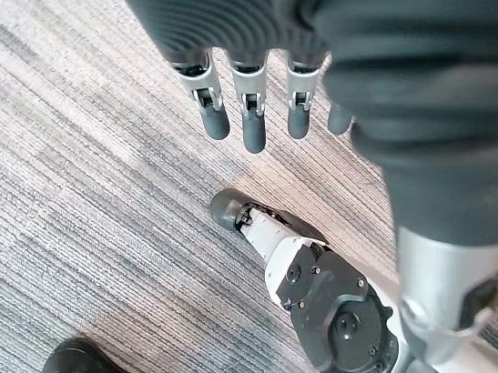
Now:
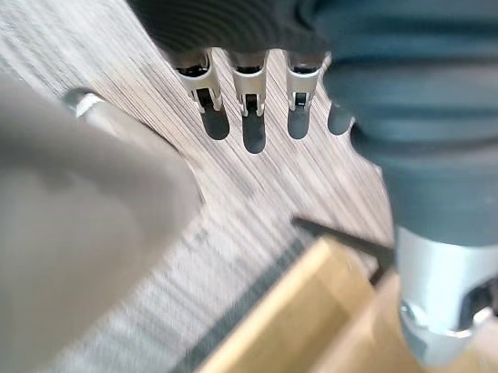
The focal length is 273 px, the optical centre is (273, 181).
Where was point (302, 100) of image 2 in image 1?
on the gripper
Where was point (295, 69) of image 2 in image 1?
on the gripper
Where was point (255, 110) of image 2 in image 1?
on the gripper
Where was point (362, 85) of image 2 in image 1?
on the gripper
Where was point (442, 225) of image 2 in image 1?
on the gripper
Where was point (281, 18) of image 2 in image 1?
on the gripper
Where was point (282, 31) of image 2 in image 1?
on the gripper
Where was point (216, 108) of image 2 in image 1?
on the gripper
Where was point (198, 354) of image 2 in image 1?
out of view
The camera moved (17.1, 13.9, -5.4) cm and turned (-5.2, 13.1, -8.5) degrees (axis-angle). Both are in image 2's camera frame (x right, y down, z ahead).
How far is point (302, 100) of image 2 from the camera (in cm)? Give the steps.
In image 1: it moves with the camera, so can't triangulate
Depth by eye ≈ 14.5 cm
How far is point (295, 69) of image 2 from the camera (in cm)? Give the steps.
In image 1: it moves with the camera, so can't triangulate
Depth by eye ≈ 11.6 cm
